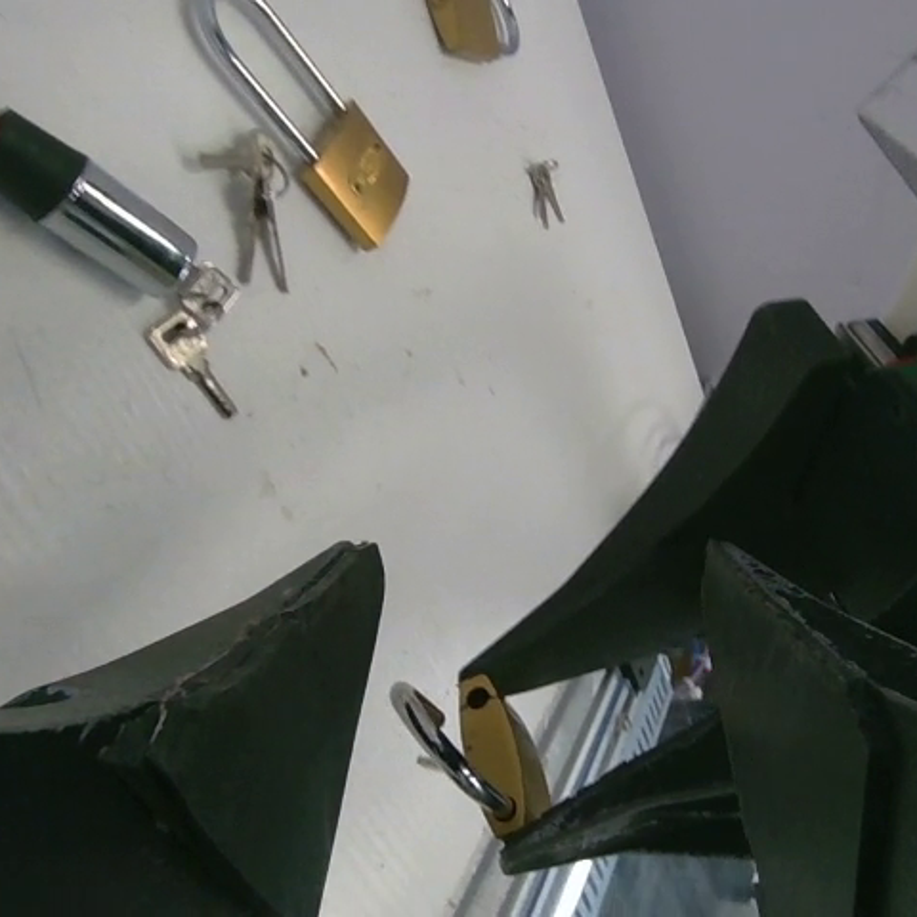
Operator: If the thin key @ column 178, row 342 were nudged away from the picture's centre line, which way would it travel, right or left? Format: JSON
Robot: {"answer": "left"}
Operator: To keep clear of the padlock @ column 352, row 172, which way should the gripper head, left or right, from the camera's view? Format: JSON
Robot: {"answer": "right"}
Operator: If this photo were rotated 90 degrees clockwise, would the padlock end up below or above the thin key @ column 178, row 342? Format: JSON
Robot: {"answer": "below"}
